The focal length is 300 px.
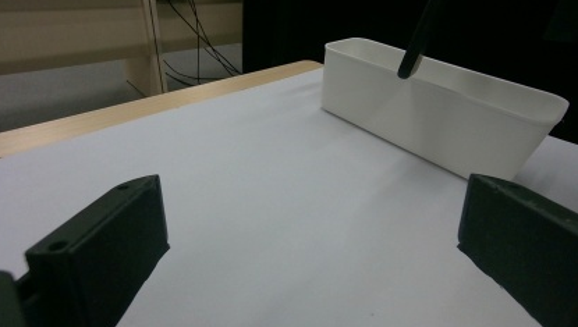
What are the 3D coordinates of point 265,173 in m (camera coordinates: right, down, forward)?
(-0.026, 0.011, 0.336)

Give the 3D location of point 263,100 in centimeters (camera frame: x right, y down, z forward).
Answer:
(-4.0, -10.1, 48.6)

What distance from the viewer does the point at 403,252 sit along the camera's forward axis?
10.49 inches

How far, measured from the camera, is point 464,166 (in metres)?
0.35

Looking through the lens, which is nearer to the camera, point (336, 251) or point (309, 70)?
point (336, 251)

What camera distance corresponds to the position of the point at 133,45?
1521 mm

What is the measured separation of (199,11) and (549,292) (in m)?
1.84

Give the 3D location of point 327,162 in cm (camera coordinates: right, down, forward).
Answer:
(4.7, -0.2, 36.6)

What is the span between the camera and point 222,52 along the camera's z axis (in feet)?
6.53

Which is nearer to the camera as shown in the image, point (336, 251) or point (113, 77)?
point (336, 251)

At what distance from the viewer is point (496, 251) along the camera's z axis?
7.8cm

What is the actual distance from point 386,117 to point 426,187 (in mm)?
103

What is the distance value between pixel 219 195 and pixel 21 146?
0.835 feet

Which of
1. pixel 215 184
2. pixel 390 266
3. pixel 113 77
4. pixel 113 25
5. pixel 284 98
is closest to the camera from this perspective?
pixel 390 266

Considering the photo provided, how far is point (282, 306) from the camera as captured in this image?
8.44 inches

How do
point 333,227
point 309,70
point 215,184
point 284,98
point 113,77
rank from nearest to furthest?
point 333,227 → point 215,184 → point 284,98 → point 309,70 → point 113,77

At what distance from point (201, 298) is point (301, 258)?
83 mm

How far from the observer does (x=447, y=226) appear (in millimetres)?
299

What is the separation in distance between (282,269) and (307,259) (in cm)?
2.3

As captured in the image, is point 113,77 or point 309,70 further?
point 113,77

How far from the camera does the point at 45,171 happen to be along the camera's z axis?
29.9 centimetres

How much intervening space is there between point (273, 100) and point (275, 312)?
347 mm

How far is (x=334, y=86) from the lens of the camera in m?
0.43
